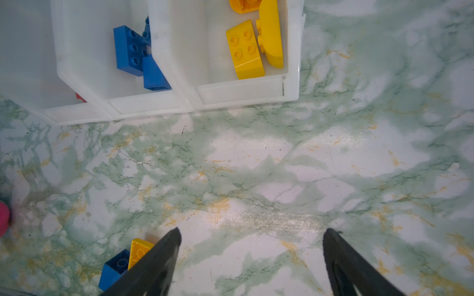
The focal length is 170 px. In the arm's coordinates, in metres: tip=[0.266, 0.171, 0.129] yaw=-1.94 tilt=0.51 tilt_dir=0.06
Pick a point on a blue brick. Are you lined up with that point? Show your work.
Blue brick: at (130, 47)
Going straight down, the gripper lands at: (269, 185)
Error right in the picture ≈ -0.173 m
Error up in the picture ≈ 0.166 m
Picture right, in the arm's axes = (cos(yaw), sin(yaw)) = (cos(-1.94), sin(-1.94)) = (-0.361, -0.933)
Picture up, in the arm's axes = (-sin(yaw), cos(yaw)) = (0.933, -0.361)
Move = error right × picture right + error up × picture up = -0.173 × (-0.361, -0.933) + 0.166 × (0.933, -0.361) = (0.217, 0.101) m
Goal = tip + move = (0.266, 0.171) + (0.217, 0.101) = (0.483, 0.272) m
Length of the move = √(0.217² + 0.101²) = 0.239 m
Lined up (within 0.02 m)? 0.239 ≥ 0.02, so no
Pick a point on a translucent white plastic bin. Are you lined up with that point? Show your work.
Translucent white plastic bin: at (190, 26)
Going straight down, the gripper lands at: (269, 185)
Error right in the picture ≈ -0.078 m
Error up in the picture ≈ 0.167 m
Picture right, in the arm's axes = (cos(yaw), sin(yaw)) = (cos(-1.94), sin(-1.94)) = (-0.361, -0.933)
Picture up, in the arm's axes = (-sin(yaw), cos(yaw)) = (0.933, -0.361)
Move = error right × picture right + error up × picture up = -0.078 × (-0.361, -0.933) + 0.167 × (0.933, -0.361) = (0.184, 0.012) m
Goal = tip + move = (0.266, 0.171) + (0.184, 0.012) = (0.450, 0.183) m
Length of the move = √(0.184² + 0.012²) = 0.184 m
Lined up (within 0.02 m)? 0.184 ≥ 0.02, so no
